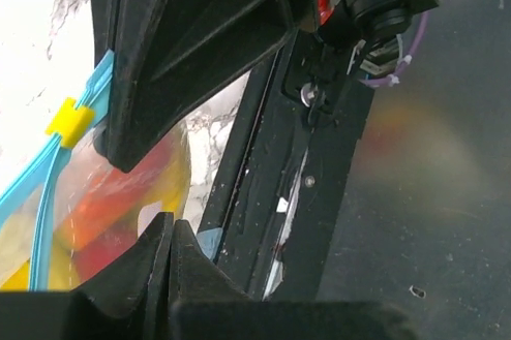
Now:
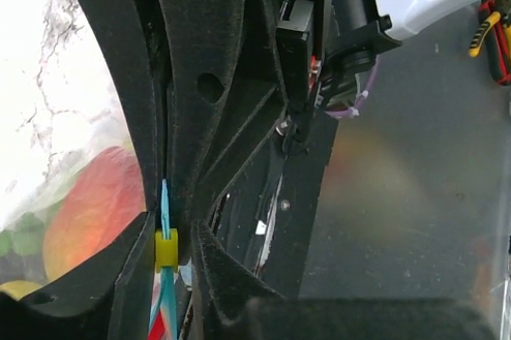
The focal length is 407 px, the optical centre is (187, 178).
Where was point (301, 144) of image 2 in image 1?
[330, 115]
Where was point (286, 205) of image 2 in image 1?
[310, 181]
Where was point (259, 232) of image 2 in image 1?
[280, 209]
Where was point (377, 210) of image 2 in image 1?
[416, 188]
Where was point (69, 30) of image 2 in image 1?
[80, 0]
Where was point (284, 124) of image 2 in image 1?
[311, 94]
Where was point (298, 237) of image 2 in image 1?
[323, 215]
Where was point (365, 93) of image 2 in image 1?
[408, 58]
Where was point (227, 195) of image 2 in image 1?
[245, 170]
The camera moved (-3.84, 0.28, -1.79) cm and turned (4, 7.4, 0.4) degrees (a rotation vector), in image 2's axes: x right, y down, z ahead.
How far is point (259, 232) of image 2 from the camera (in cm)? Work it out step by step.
Match in image 1: (280, 209)
Lens distortion: small
Without the rotation = (280, 209) rotated by (-4, -7.4, -0.4) degrees = (227, 236)
Parallax in x = 227 - 259 = -32 px
Pixels from centre = 227 - 187 = 40 px
Depth = (focal length · move right - pixels from centre · move ahead) / parallax = (407 · (-3.84) - 40 · (-1.79)) / (-32) = (-1562.88 - (-71.6)) / (-32) = -1491.28 / (-32) = 46.6 cm
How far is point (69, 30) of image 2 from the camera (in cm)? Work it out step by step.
Match in image 1: (80, 0)
Lens distortion: small
Without the rotation = (80, 0) rotated by (-4, -7.4, -0.4) degrees = (24, 27)
Parallax in x = 24 - 69 = -45 px
Pixels from centre = 24 - 187 = -163 px
Depth = (focal length · move right - pixels from centre · move ahead) / parallax = (407 · (-3.84) - (-163) · (-1.79)) / (-45) = (-1562.88 - 291.77) / (-45) = -1854.65 / (-45) = 41.2 cm
